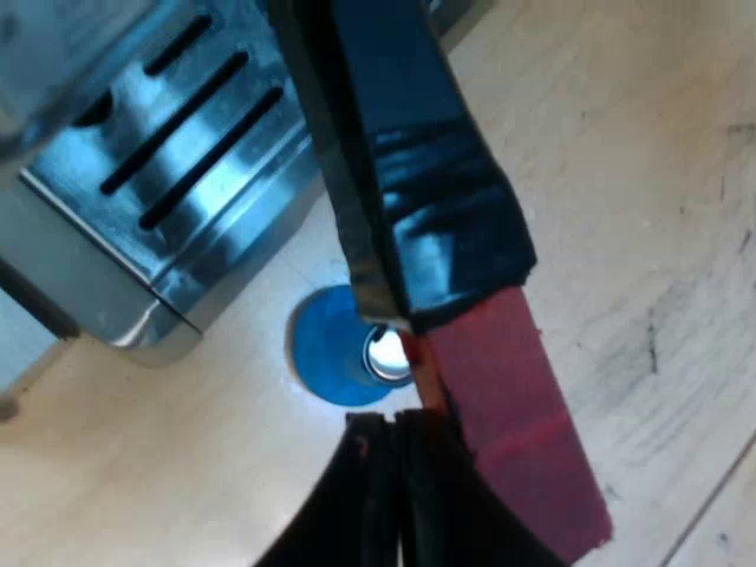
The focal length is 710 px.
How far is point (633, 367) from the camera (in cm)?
34.5
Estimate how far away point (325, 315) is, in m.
0.287
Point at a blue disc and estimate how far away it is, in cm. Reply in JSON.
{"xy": [328, 333], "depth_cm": 28.2}
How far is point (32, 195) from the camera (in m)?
0.220
